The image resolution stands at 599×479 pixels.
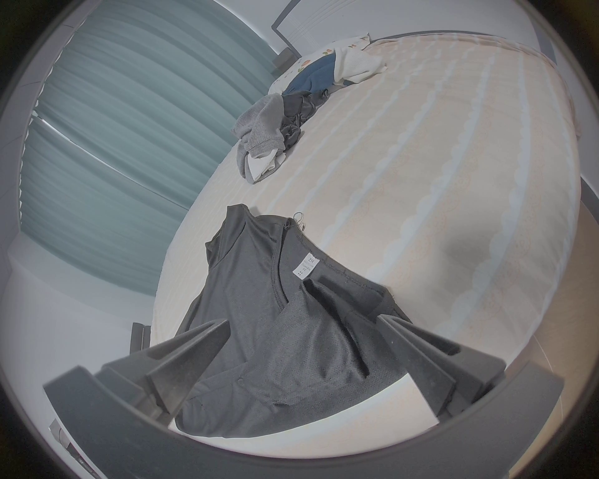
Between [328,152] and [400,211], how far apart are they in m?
0.181

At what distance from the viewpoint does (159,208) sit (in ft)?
4.285

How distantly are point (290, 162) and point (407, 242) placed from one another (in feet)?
0.960

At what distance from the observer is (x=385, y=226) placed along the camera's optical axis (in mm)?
154

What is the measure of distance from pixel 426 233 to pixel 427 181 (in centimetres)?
6.1

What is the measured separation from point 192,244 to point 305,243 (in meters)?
0.607

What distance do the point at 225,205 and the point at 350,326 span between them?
50.8 cm

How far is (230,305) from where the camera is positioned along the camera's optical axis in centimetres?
26.2

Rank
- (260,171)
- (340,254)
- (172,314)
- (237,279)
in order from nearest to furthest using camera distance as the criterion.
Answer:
(340,254) → (237,279) → (260,171) → (172,314)

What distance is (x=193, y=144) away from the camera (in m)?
1.142

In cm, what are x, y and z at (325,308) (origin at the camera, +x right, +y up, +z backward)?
(2.7, -6.8, -15.2)

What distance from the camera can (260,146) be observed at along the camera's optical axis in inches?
12.67

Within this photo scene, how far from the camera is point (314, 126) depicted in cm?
34.9

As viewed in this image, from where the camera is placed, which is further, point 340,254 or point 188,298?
point 188,298

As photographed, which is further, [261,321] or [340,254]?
[261,321]

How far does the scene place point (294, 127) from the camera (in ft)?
1.161

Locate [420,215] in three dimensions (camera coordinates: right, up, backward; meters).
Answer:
(0.118, 0.023, -0.132)

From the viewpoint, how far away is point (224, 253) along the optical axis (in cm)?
33.9

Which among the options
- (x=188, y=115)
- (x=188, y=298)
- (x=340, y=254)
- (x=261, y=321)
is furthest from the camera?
(x=188, y=115)

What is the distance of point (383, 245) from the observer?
0.148 metres

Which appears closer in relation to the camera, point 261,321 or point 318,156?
point 261,321

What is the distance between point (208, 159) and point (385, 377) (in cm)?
171.5

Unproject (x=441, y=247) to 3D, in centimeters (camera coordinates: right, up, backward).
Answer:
(12.3, -0.6, -11.0)
